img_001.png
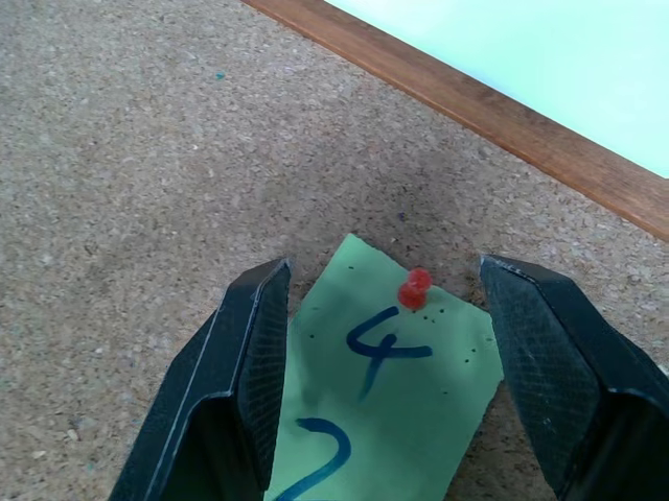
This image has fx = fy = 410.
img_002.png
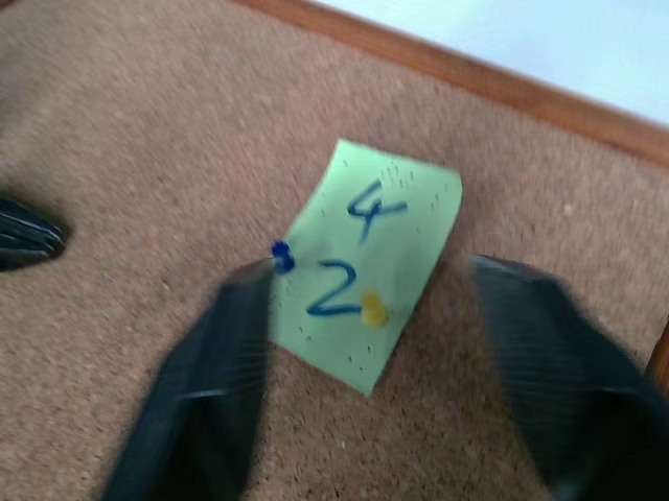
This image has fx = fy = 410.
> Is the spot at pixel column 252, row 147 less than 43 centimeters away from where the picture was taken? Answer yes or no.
yes
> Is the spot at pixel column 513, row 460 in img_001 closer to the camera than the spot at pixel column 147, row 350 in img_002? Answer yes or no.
yes
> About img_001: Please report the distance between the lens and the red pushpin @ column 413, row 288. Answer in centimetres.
10.7
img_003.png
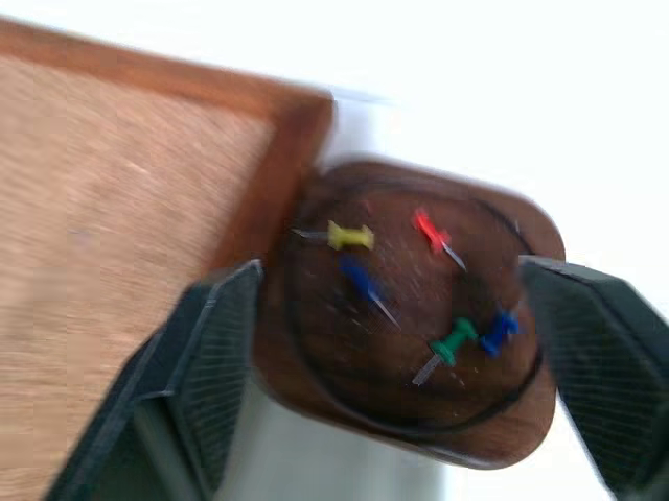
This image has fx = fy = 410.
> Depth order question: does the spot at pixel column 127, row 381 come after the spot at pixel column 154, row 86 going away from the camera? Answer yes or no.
no
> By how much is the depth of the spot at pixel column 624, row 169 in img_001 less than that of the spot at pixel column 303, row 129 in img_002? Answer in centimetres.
4.6
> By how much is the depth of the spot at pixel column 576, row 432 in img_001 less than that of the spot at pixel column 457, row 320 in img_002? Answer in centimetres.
6.4
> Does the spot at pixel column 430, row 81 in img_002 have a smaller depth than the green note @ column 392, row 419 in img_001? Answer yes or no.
no
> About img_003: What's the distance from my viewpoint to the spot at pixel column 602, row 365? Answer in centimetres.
7.0
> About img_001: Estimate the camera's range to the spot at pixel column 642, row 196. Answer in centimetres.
12.4
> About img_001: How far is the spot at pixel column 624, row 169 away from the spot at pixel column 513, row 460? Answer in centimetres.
9.5
